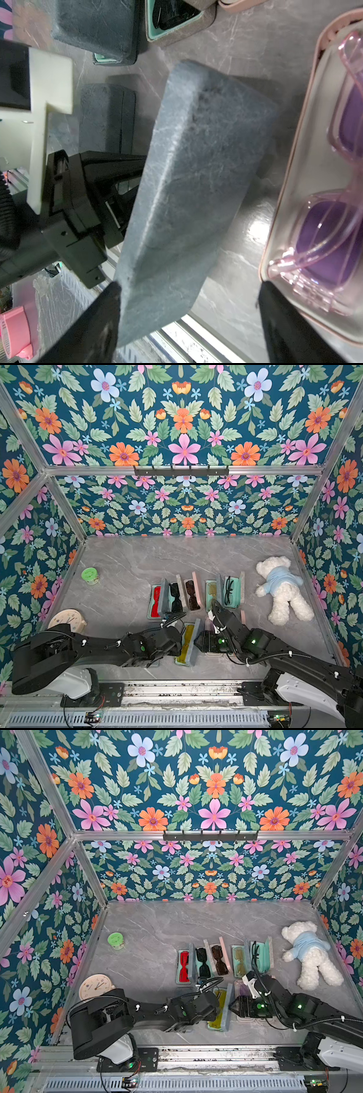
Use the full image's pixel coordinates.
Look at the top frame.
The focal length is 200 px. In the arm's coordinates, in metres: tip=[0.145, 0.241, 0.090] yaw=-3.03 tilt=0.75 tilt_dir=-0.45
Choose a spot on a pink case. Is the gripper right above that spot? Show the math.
Pink case: pixel (325, 176)
Spot straight below the gripper: (249, 239)
Offset right in the image ~ 0.047 m
Offset up in the image ~ 0.050 m
Image right, in the arm's axes = (cos(yaw), sin(yaw)) = (cos(-3.03), sin(-3.03)) = (-0.994, -0.111)
Image up, in the arm's axes = (-sin(yaw), cos(yaw)) = (0.111, -0.994)
Move = offset right * image right + offset up * image up = 0.047 * (-0.994, -0.111) + 0.050 * (0.111, -0.994) = (-0.041, -0.055) m
Target = tip + move = (0.145, 0.241) + (-0.041, -0.055) = (0.104, 0.186) m
Distance to move = sqrt((-0.041)**2 + (-0.055)**2) = 0.069 m
Lined up (within 0.02 m)? 0.069 >= 0.02, so no
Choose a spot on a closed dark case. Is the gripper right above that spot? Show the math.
Closed dark case: pixel (108, 119)
Spot straight below the gripper: (249, 239)
Offset right in the image ~ -0.138 m
Offset up in the image ~ 0.096 m
Image right, in the arm's axes = (cos(yaw), sin(yaw)) = (cos(-3.03), sin(-3.03)) = (-0.994, -0.111)
Image up, in the arm's axes = (-sin(yaw), cos(yaw)) = (0.111, -0.994)
Move = offset right * image right + offset up * image up = -0.138 * (-0.994, -0.111) + 0.096 * (0.111, -0.994) = (0.148, -0.080) m
Target = tip + move = (0.145, 0.241) + (0.148, -0.080) = (0.293, 0.161) m
Distance to move = sqrt(0.148**2 + (-0.080)**2) = 0.168 m
Lined up (within 0.02 m)? 0.168 >= 0.02, so no
